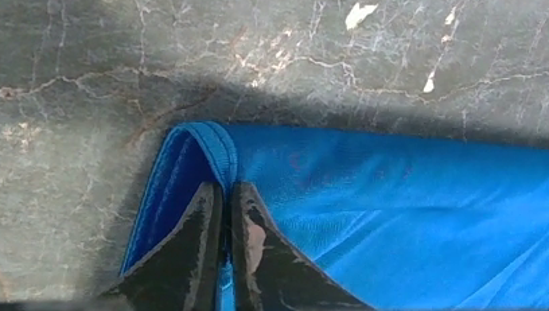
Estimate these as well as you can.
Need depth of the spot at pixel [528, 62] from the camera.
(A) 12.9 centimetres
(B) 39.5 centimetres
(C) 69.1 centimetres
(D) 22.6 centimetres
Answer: (D)
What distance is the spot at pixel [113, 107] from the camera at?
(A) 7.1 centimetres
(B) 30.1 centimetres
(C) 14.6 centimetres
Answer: (C)
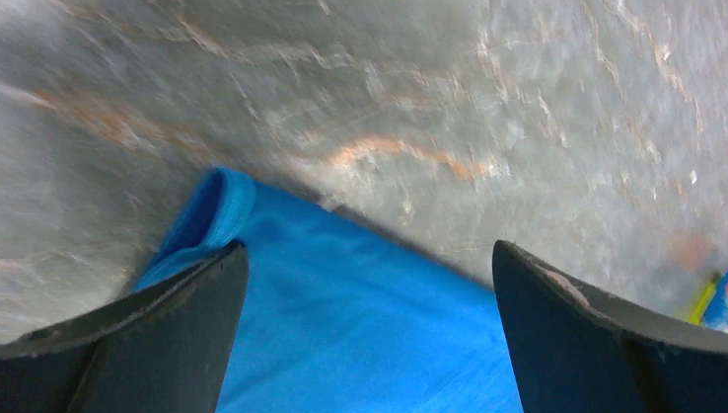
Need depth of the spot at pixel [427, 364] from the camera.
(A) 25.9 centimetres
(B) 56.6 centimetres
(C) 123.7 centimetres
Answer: (A)
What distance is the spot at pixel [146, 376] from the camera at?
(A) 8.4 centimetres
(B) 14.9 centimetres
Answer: (A)
